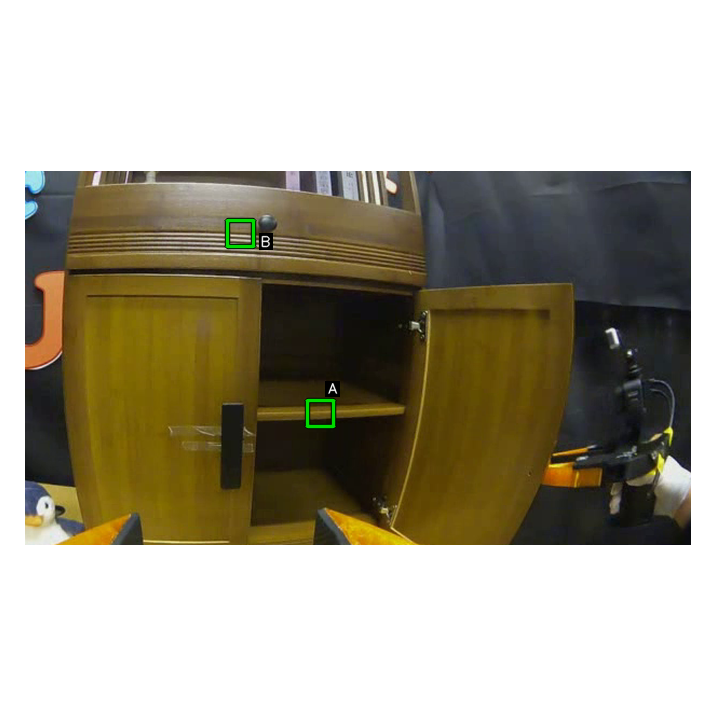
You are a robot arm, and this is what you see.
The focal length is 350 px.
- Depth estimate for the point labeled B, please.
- 16.4 inches
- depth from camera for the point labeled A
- 19.6 inches
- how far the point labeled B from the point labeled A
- 12.2 inches
